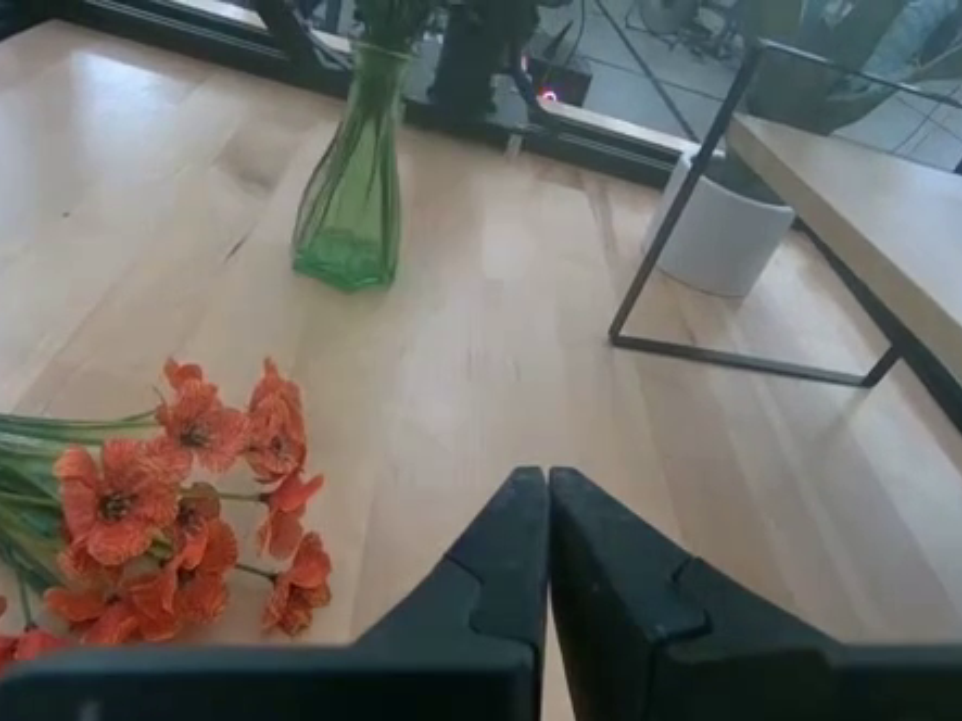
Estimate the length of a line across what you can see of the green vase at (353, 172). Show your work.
Physical size ≈ 12.7 cm
Edge pixels: (341, 287), (368, 43)
Size in the image = √((368 − 341)² + (287 − 43)²) = 245 px
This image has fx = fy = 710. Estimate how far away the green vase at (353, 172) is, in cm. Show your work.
Distance from the camera = focal length × physical size / size in the image = 710 × 12.7 / 245 = 36.8 cm
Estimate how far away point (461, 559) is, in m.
0.075
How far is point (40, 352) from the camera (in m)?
0.296
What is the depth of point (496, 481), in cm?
31.6
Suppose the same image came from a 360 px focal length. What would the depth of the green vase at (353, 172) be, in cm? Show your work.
Distance from the camera = focal length × physical size / size in the image = 360 × 12.7 / 245 = 18.7 cm
